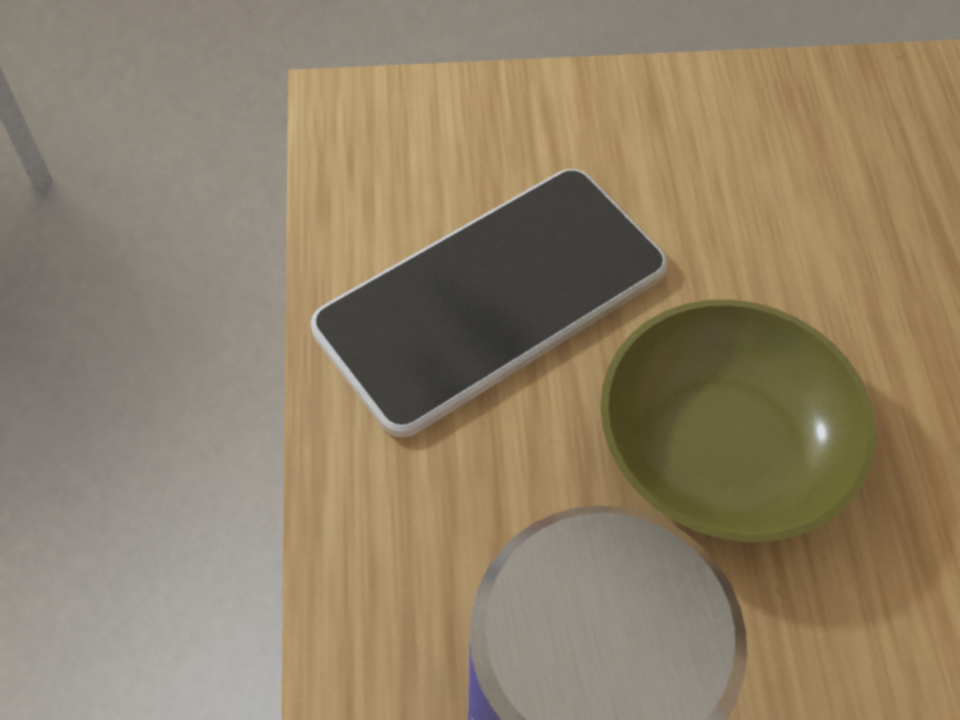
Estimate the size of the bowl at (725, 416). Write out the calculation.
Real size ≈ 10.3 cm
Edge pixels: (604, 379), (872, 461)
Size in the image = √((872 − 604)² + (461 − 379)²) = 280 px
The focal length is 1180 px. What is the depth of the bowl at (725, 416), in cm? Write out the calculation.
Distance from the camera = focal length × real size ÷ size in the image = 1180 × 10.3 ÷ 280 = 43.4 cm
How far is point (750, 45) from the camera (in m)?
1.783
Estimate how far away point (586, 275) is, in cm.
49.4
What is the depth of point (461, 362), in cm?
47.2
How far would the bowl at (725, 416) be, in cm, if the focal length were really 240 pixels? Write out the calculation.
Distance from the camera = focal length × real size ÷ size in the image = 240 × 10.3 ÷ 280 = 8.8 cm
